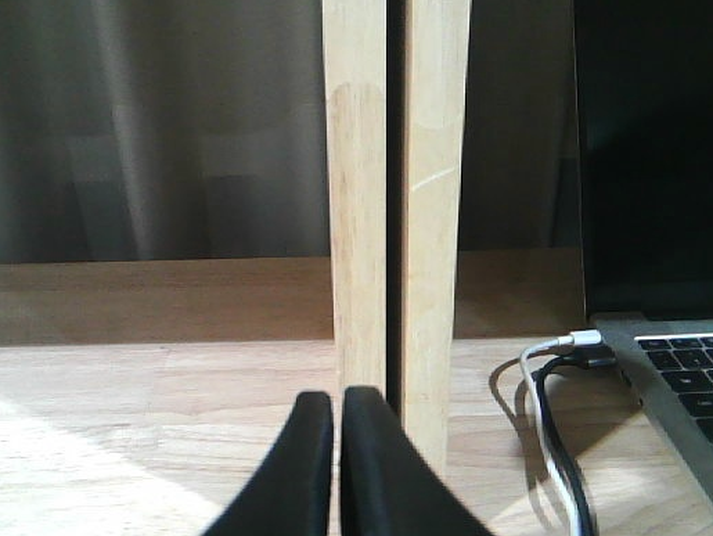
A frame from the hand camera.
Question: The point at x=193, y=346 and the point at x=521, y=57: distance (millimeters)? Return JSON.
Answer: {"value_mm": 352}

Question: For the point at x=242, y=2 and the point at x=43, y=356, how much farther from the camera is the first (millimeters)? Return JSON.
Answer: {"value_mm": 119}

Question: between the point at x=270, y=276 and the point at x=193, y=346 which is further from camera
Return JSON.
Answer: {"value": "point at x=270, y=276"}

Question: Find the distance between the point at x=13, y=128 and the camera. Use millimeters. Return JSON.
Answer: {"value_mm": 584}

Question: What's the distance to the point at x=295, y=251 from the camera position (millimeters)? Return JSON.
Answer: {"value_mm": 646}

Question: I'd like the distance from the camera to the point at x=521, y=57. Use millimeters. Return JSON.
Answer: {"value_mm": 567}

